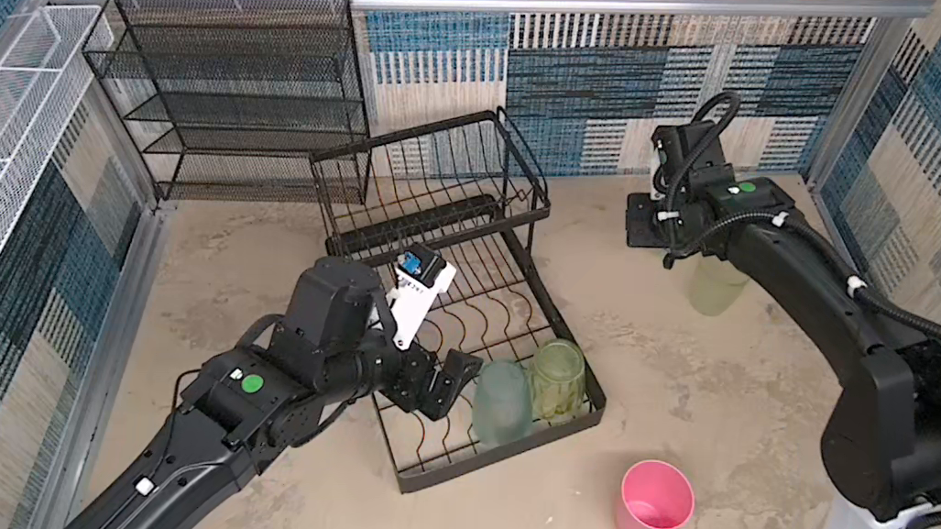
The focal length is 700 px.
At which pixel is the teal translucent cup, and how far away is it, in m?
(503, 400), 0.832 m
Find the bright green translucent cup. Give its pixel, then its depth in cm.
(558, 365), 89.1 cm
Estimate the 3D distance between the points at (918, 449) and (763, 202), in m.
0.243
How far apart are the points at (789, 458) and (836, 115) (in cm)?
59.0
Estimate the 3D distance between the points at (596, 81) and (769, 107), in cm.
30.3
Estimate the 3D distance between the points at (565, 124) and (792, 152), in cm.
41.9
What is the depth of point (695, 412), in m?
0.956
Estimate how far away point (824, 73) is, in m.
1.116
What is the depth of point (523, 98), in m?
1.149
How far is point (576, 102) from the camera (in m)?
1.166
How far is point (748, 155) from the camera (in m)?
1.248
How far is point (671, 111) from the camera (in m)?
1.182
